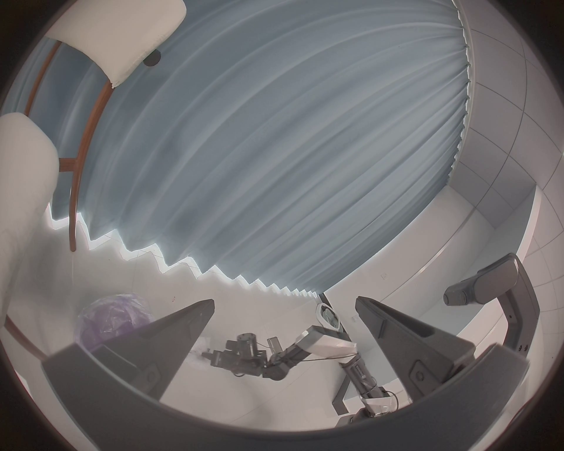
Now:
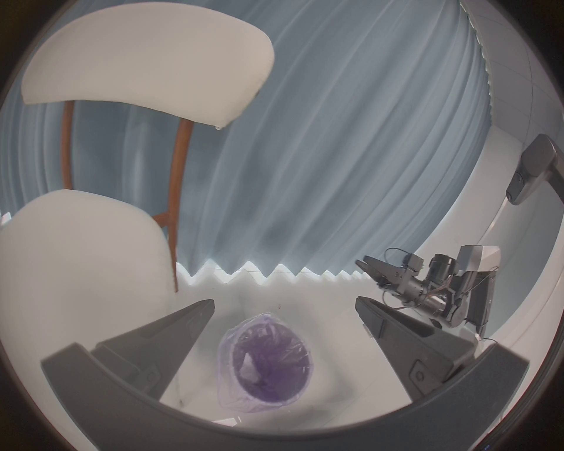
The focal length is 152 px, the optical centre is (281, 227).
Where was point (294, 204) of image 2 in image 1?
[208, 194]
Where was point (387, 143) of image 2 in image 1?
[320, 159]
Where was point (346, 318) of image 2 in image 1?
[248, 328]
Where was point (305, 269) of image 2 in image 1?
[215, 268]
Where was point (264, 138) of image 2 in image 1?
[187, 115]
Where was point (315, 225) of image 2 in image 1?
[230, 224]
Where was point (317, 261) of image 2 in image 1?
[230, 262]
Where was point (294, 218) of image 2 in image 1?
[205, 209]
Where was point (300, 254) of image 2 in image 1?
[210, 251]
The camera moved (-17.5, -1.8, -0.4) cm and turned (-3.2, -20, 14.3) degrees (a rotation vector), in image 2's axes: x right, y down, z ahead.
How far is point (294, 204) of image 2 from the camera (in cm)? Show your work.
In image 1: (208, 194)
Lens distortion: too large to triangulate
Estimated depth ≈ 67.0 cm
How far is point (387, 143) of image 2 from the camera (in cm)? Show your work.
In image 1: (320, 159)
Lens distortion: too large to triangulate
Estimated depth ≈ 53.5 cm
